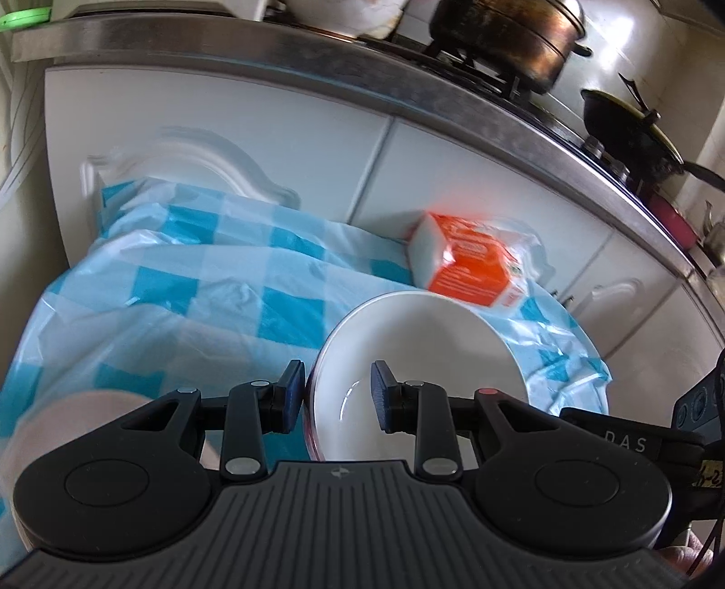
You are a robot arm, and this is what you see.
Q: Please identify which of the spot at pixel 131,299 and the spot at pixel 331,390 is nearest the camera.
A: the spot at pixel 331,390
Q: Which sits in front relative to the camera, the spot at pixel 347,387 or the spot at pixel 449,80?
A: the spot at pixel 347,387
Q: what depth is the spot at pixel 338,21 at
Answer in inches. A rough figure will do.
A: 9 inches
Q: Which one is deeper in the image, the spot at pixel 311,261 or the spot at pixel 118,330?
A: the spot at pixel 311,261
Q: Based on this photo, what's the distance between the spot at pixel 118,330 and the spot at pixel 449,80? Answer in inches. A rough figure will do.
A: 13 inches
